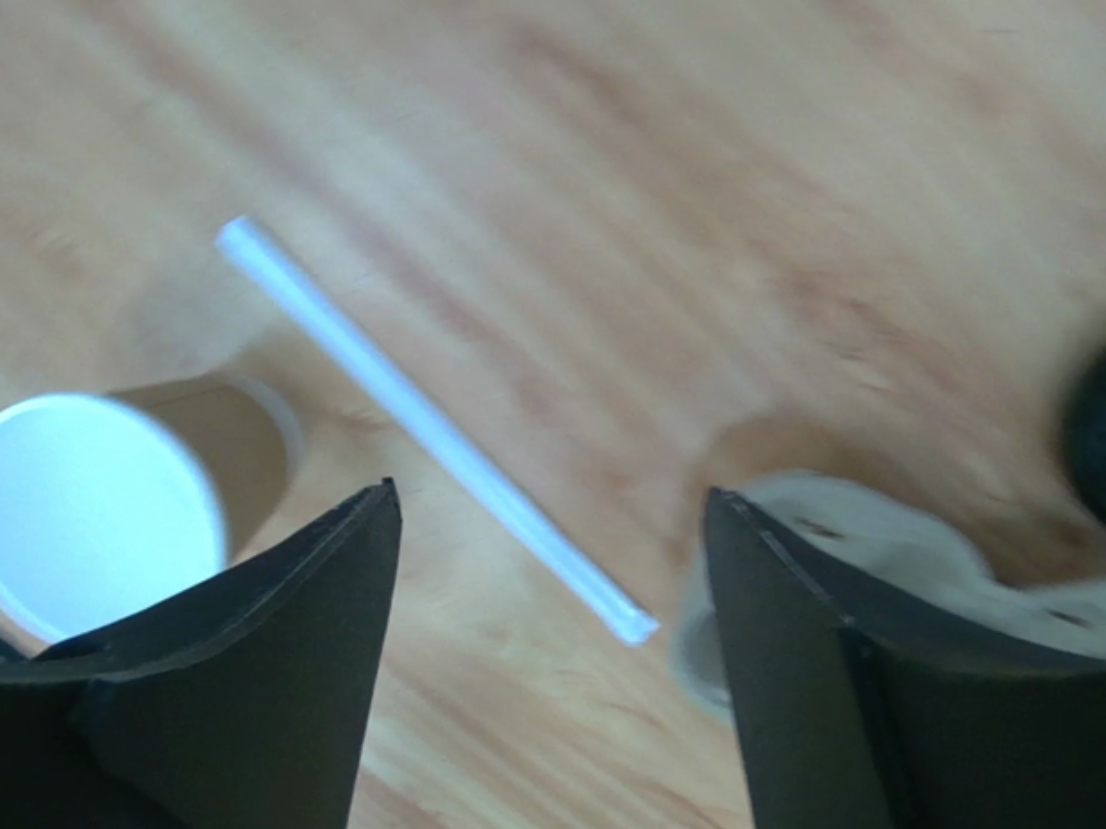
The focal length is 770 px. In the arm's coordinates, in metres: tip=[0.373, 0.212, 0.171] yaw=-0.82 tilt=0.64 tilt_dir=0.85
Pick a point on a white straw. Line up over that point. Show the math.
White straw: pixel (243, 242)
Going straight down, the gripper lands at: (585, 364)
Offset right in the image ≈ -0.136 m
Offset up in the image ≈ 0.048 m
Image right, in the arm's axes = (cos(yaw), sin(yaw)) = (cos(-0.82), sin(-0.82)) = (0.682, -0.731)
Image up, in the arm's axes = (-sin(yaw), cos(yaw)) = (0.731, 0.682)
Move = offset right × image right + offset up × image up = -0.136 × (0.682, -0.731) + 0.048 × (0.731, 0.682) = (-0.058, 0.132) m
Goal = tip + move = (0.373, 0.212) + (-0.058, 0.132) = (0.315, 0.344) m
Distance to move = √((-0.058)² + 0.132²) = 0.144 m
Lined up before the move (within 0.02 m)? 0.144 ≥ 0.02, so no
